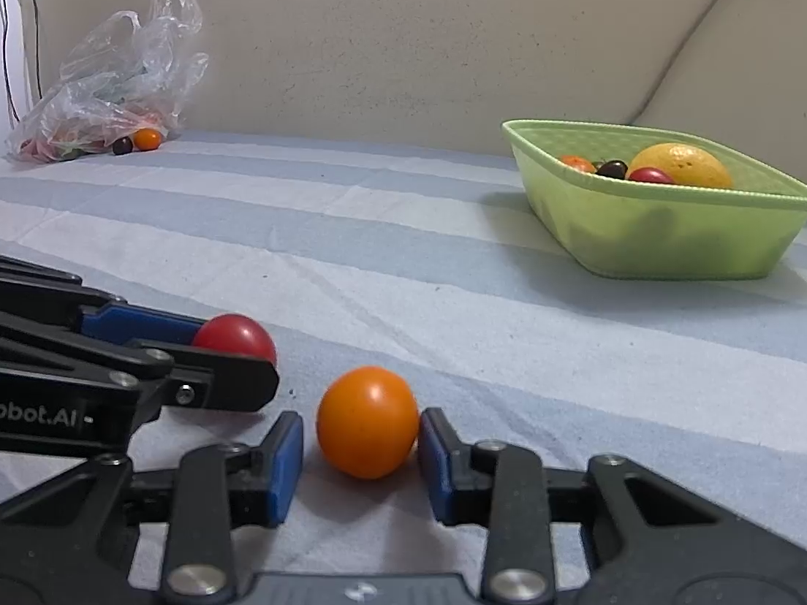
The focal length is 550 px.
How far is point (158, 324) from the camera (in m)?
0.176
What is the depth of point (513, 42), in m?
0.459
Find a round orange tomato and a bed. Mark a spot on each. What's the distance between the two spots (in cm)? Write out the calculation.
Round orange tomato: pixel (367, 422), depth ≈ 12.9 cm
Bed: pixel (444, 265), depth ≈ 26.9 cm
Offset across the image ≈ 6.1 cm
Depth offset = 26.9 - 12.9 = 14.0 cm
Distance = √(offset across the image² + depth offset²) = √(6.1² + 14.0²) = 15.3 cm
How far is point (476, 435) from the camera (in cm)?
16.3
